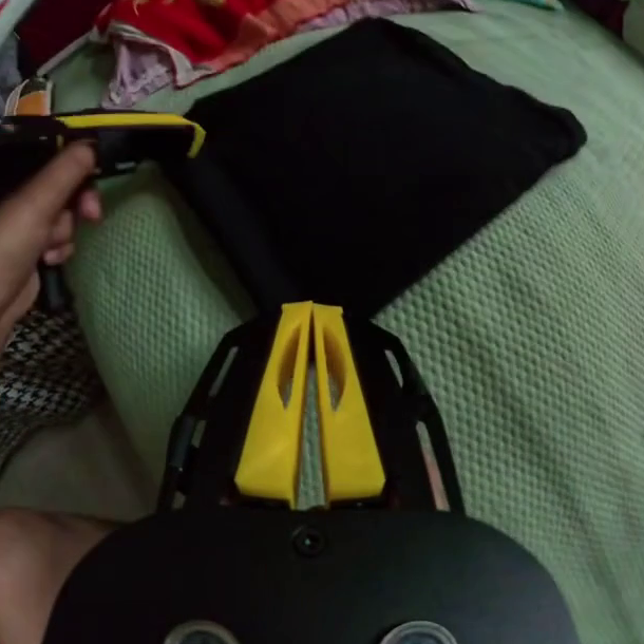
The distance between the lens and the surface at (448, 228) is 199 mm.
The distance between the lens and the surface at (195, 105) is 255 mm.
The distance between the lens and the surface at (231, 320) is 208 mm.
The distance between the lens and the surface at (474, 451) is 164 mm.
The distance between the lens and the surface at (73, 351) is 498 mm.
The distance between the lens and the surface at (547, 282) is 182 mm.
